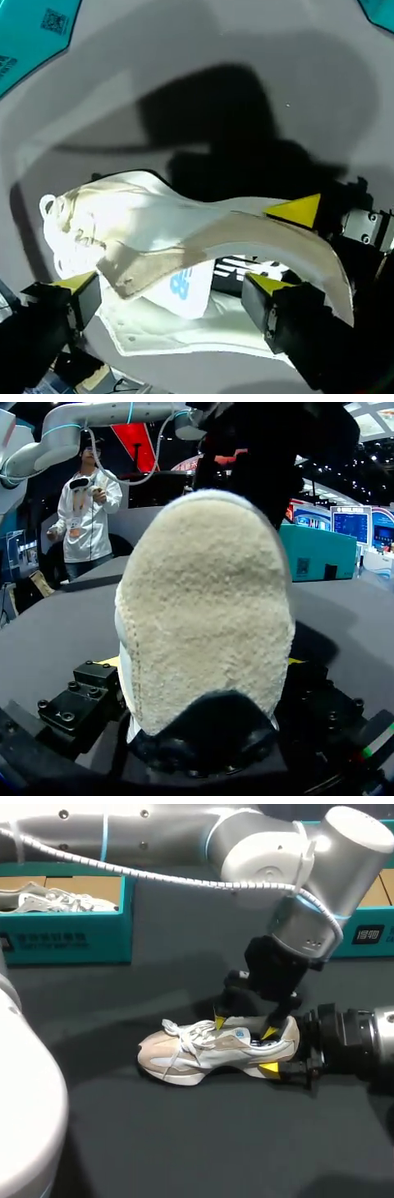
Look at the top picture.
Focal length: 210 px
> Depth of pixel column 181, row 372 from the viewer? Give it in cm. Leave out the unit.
24.1
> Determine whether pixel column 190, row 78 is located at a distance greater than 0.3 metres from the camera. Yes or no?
no
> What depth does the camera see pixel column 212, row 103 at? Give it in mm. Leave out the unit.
165
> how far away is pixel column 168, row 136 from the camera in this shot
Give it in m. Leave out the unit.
0.182
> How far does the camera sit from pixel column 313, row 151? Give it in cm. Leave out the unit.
14.8
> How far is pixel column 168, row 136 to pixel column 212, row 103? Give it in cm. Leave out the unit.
5.0
